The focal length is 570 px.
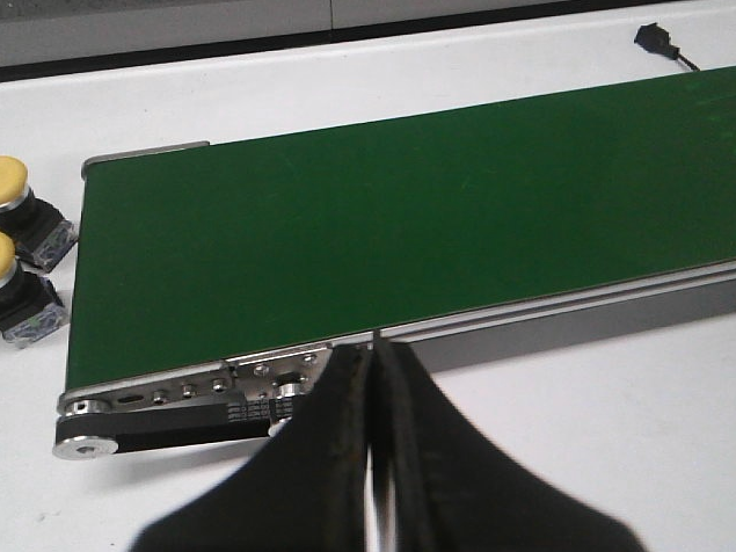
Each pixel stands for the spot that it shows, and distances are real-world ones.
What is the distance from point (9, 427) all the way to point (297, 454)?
333 mm

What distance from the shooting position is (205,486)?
1.049 ft

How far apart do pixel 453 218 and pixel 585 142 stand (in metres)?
0.107

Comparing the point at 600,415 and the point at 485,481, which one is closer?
the point at 485,481

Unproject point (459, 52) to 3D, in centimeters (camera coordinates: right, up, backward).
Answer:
(8.5, 20.7, -52.0)

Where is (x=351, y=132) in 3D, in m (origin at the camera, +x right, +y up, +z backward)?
(-0.011, 0.093, -0.366)

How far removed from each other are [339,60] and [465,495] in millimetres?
501

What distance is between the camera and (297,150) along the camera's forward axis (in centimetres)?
35.9

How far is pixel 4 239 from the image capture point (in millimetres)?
317

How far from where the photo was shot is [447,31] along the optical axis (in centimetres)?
53.7

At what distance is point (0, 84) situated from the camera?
496mm

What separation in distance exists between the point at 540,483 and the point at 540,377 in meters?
0.297

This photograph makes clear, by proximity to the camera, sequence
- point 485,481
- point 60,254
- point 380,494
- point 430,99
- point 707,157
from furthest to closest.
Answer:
point 430,99 > point 60,254 > point 707,157 > point 380,494 > point 485,481

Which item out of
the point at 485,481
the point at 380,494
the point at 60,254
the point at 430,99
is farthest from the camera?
the point at 430,99

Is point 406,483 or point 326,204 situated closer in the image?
point 406,483

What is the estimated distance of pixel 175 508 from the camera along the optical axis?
30.8 cm

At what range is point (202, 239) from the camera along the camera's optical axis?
32.2 cm

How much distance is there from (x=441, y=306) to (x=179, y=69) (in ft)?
1.173

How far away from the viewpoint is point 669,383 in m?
0.349

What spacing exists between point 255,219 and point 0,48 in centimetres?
33.5

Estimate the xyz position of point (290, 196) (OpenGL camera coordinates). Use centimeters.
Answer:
(-4.6, 4.8, -33.8)

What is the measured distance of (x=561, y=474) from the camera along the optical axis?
0.322 m

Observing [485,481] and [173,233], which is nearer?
[485,481]
